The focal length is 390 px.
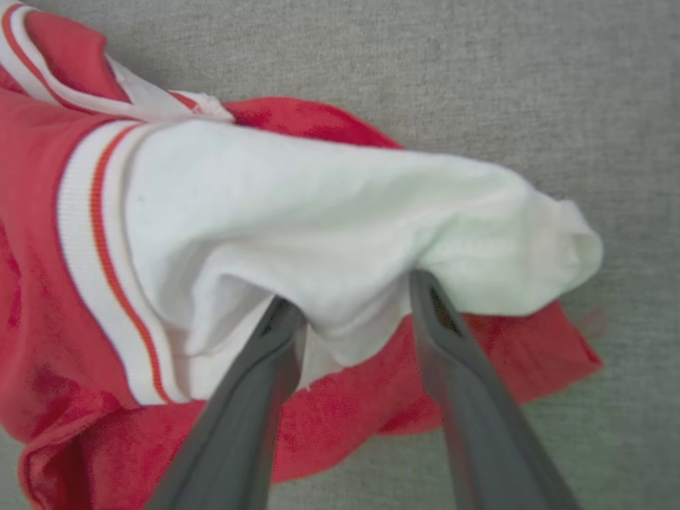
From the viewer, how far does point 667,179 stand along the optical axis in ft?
0.344

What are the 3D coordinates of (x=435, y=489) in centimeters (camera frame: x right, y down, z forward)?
(3.0, 7.3, 11.8)

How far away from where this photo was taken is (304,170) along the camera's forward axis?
93mm

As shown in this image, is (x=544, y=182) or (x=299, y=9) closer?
(x=544, y=182)

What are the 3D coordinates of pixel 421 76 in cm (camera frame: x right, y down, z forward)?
(2.6, -5.8, 12.5)

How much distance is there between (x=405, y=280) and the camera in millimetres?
104

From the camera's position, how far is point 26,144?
10.7cm

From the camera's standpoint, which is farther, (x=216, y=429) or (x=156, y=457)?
(x=156, y=457)

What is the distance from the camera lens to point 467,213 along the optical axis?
0.320 feet

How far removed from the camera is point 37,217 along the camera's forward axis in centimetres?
9.9

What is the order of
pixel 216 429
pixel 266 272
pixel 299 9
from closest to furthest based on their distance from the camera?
pixel 216 429
pixel 266 272
pixel 299 9

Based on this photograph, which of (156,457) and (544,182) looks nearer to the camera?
(544,182)

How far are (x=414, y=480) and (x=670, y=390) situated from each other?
7.8 cm

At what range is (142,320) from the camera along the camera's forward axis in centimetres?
10.3

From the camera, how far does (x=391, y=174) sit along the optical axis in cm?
9.6

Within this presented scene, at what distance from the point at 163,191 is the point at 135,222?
1.0cm

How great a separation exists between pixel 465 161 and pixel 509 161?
0.086ft

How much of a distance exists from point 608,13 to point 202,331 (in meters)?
0.151

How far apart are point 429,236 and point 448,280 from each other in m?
0.014

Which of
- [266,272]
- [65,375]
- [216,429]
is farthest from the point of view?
[65,375]

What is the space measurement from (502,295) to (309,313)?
5.1 cm

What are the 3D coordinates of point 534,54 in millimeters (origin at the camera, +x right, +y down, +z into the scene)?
(60, -62, 117)

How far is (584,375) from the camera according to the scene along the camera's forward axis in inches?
4.08
